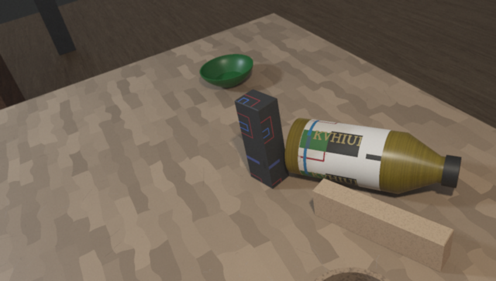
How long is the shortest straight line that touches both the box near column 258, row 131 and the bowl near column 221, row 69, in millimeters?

178 mm.

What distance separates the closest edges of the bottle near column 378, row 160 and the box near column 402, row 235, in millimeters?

15 mm.

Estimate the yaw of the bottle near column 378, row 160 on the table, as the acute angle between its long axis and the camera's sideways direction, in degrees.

27°.

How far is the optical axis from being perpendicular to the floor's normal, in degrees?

36°.

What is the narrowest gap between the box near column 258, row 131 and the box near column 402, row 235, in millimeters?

59 mm.

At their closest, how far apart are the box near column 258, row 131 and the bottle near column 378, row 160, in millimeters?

4 mm.

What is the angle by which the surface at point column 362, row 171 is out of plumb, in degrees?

13°.

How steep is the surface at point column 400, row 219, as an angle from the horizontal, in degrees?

0°.

